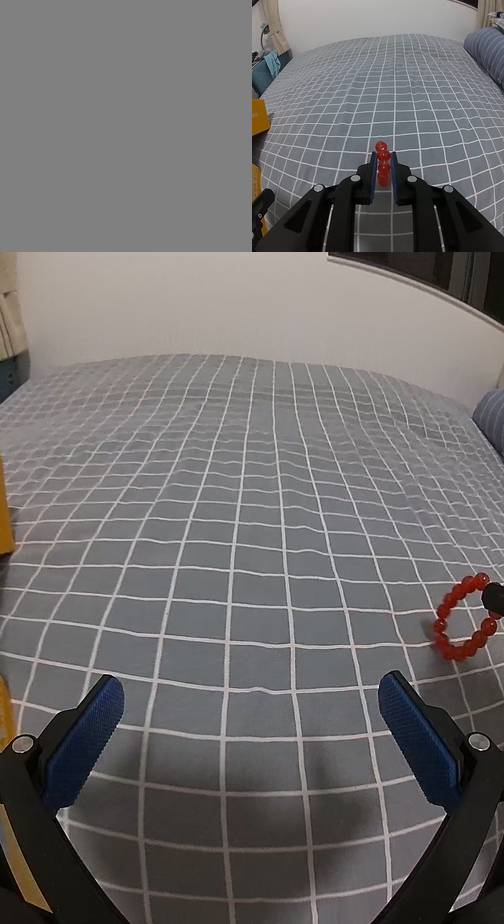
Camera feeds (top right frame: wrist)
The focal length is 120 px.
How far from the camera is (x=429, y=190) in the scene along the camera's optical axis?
6.3cm

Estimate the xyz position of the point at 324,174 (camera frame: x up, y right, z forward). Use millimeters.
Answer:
(-90, -102, 195)

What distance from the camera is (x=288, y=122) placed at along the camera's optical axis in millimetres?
309

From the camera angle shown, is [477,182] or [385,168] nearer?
[385,168]

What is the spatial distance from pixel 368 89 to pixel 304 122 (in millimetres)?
218

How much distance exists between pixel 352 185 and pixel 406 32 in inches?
37.52

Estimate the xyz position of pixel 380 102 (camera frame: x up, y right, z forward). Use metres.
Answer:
(0.063, 0.007, 0.314)

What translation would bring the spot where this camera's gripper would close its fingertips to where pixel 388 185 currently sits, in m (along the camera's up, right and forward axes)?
(-0.058, 0.008, 0.045)

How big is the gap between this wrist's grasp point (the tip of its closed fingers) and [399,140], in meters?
0.105

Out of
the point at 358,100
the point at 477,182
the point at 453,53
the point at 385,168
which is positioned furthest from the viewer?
the point at 453,53

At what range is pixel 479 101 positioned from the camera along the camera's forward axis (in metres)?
0.280

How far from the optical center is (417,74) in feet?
1.307

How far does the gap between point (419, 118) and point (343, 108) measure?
0.196m

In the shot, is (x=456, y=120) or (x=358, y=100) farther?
(x=358, y=100)

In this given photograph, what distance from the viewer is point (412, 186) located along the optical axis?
0.071 meters

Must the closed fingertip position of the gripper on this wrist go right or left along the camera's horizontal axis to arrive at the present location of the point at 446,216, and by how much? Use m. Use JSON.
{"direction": "right", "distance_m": 0.030}

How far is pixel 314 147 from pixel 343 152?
7.4cm

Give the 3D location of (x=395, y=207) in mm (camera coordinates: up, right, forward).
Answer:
(-122, 25, 149)

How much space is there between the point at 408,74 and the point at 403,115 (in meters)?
0.212

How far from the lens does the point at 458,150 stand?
193 millimetres

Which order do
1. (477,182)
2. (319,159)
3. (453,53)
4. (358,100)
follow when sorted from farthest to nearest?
1. (453,53)
2. (358,100)
3. (319,159)
4. (477,182)

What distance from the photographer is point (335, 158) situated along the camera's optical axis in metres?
0.216

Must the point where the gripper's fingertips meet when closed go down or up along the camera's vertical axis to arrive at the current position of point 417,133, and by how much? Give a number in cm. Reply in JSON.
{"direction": "up", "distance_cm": 2.2}

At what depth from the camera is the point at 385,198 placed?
0.526 feet

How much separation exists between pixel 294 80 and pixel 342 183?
29.01 inches

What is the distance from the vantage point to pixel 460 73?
392mm

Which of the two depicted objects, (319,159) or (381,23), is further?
(381,23)
